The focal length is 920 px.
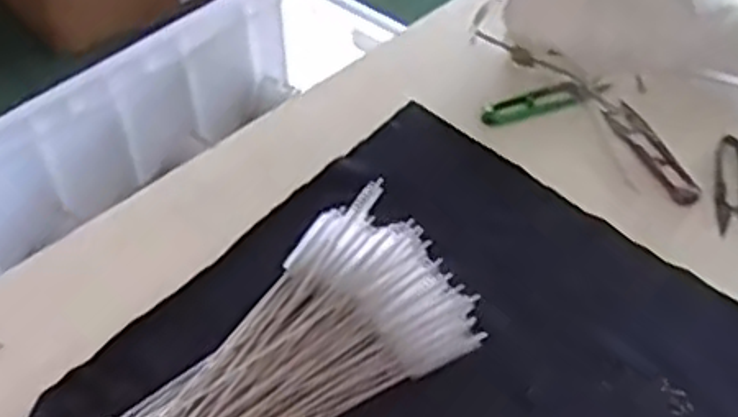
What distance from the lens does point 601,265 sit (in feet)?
2.050

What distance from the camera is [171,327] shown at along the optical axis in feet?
1.918

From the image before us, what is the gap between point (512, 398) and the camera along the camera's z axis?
0.545 m

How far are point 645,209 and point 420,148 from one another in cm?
17.1

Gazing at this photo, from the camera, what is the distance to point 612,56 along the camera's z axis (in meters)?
0.750

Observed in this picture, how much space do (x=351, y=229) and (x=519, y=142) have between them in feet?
0.620

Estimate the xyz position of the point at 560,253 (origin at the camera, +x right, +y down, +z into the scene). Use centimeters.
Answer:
(13.1, 3.1, 62.8)

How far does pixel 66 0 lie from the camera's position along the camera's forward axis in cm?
203.8

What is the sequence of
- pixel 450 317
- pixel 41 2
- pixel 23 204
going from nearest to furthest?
1. pixel 450 317
2. pixel 23 204
3. pixel 41 2

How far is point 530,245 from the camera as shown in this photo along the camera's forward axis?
63.2cm

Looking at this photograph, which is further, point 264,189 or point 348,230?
point 264,189

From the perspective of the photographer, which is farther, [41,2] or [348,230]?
[41,2]

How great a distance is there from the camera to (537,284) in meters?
0.609

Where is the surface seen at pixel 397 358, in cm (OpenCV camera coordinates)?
(1.7, 8.9, 54.3)

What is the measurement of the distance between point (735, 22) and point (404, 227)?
369mm

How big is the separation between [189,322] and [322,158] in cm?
17.8

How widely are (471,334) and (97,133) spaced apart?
0.702m

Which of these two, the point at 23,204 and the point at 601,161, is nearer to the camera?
the point at 601,161

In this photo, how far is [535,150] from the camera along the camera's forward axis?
2.312 feet

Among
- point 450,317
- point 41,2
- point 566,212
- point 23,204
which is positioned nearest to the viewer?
point 450,317

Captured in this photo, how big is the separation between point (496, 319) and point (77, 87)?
697 millimetres

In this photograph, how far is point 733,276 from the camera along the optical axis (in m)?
0.617

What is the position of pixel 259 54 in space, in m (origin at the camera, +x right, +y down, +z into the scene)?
(-0.149, -0.210, 1.269)
